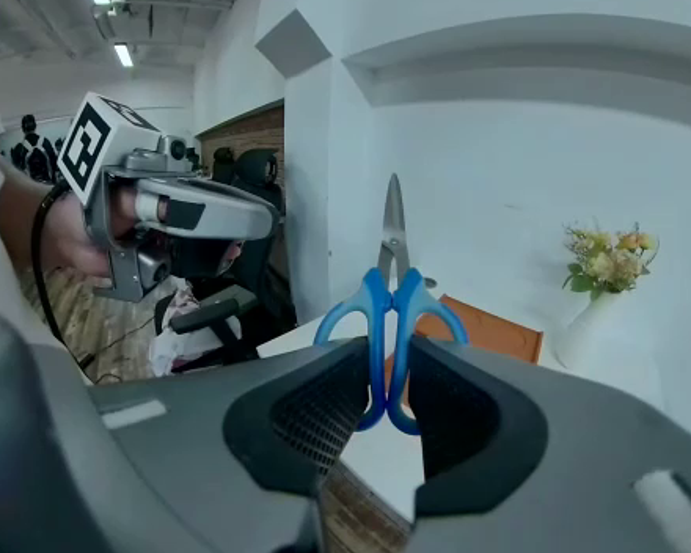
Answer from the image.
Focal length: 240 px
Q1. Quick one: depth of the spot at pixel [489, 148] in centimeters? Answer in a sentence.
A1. That's 50.7 cm.

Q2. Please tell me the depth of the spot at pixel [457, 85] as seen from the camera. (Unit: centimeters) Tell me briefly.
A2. Approximately 49.4 cm.

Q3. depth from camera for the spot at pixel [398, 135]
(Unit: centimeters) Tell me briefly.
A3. 73.1 cm or so.

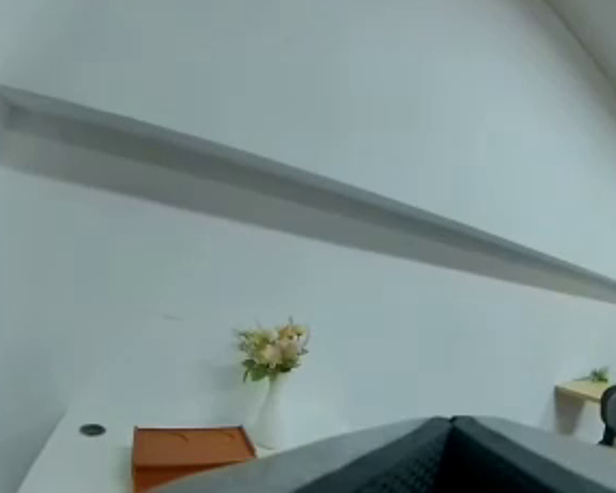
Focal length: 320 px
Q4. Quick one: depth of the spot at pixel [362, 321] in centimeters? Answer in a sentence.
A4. That's 110.5 cm.

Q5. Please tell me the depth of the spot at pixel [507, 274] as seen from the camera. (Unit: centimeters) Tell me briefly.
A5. Approximately 135.6 cm.

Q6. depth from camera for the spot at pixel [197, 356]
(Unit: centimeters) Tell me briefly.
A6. 94.8 cm or so.

